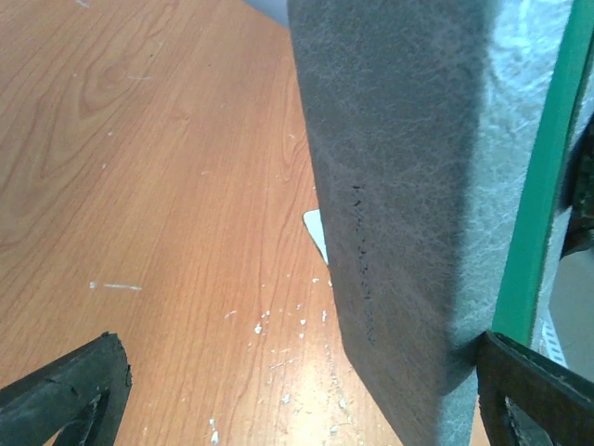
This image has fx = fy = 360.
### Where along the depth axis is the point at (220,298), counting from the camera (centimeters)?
28.7

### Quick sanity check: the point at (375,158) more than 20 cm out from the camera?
no

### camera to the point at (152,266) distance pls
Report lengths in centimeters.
27.2

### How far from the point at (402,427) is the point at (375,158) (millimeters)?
108

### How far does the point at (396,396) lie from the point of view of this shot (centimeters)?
13.3

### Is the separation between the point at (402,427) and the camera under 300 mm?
yes

